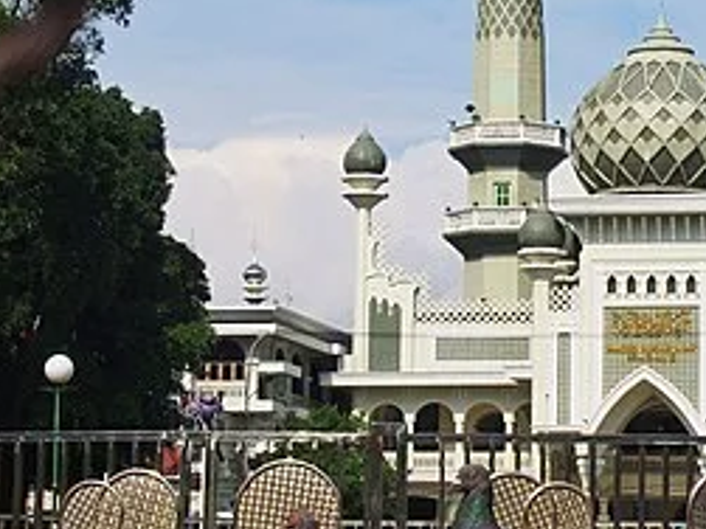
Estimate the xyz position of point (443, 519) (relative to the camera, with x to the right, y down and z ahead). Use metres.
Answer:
(0.69, 1.94, 19.12)

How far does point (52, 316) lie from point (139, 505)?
1134 inches

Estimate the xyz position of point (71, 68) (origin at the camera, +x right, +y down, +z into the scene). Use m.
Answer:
(-5.49, -3.83, 49.47)

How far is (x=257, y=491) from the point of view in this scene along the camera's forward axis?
17751 millimetres

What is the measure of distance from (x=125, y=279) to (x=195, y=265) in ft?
28.9

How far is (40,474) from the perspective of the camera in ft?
60.9

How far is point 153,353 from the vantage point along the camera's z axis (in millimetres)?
53720

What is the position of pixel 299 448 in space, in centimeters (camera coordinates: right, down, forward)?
(-41, 141, 1928)

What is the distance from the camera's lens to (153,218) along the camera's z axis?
180 feet

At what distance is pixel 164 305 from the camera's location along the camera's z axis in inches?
2195

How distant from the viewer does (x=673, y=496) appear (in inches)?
735

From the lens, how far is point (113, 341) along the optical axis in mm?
52931

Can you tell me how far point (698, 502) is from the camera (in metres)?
14.7

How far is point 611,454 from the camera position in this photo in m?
18.8
